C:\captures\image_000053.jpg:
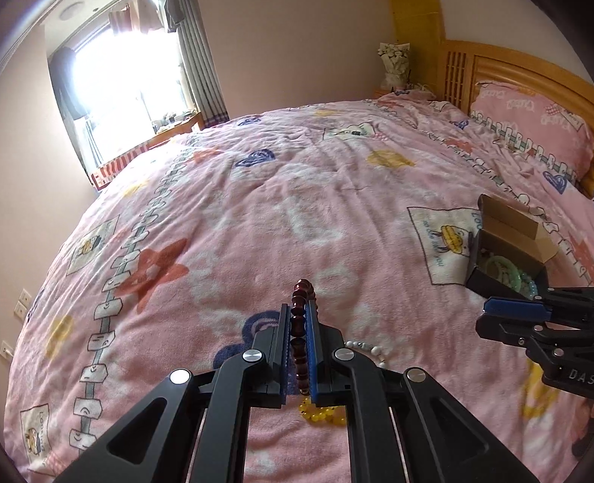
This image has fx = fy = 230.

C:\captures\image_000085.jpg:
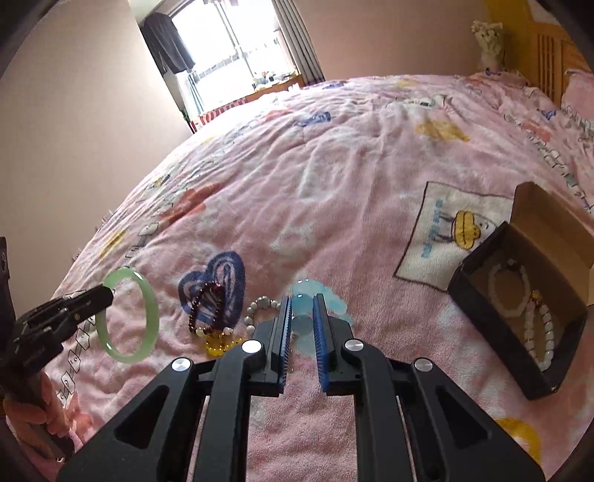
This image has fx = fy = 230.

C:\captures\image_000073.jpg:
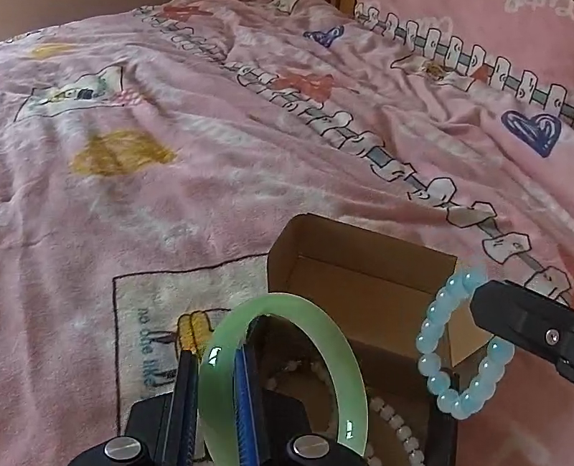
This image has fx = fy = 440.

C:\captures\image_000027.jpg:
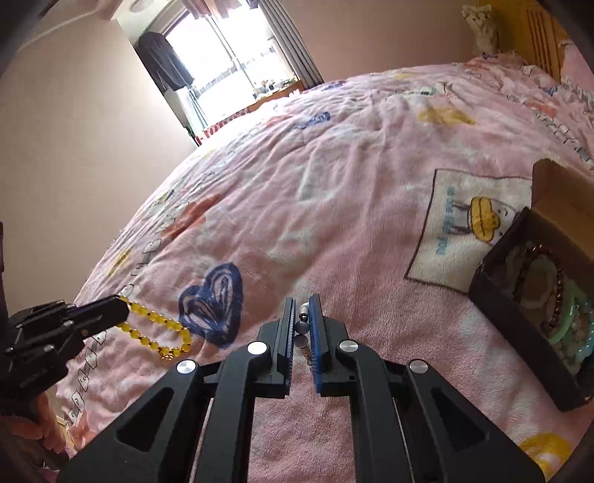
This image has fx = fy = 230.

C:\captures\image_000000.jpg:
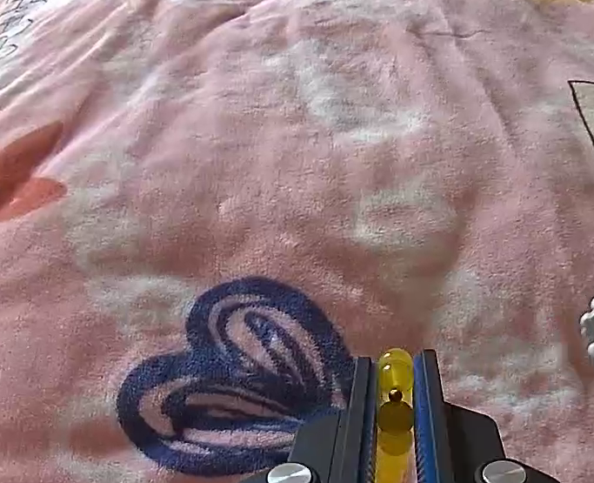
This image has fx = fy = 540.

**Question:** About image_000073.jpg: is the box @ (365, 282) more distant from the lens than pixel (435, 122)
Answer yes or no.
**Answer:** no

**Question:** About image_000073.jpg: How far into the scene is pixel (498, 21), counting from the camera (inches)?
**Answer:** 29.9 inches

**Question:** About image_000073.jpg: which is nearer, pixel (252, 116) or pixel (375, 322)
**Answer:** pixel (375, 322)

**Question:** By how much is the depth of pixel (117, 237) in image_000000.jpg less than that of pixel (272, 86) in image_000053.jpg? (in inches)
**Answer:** 46.9 inches

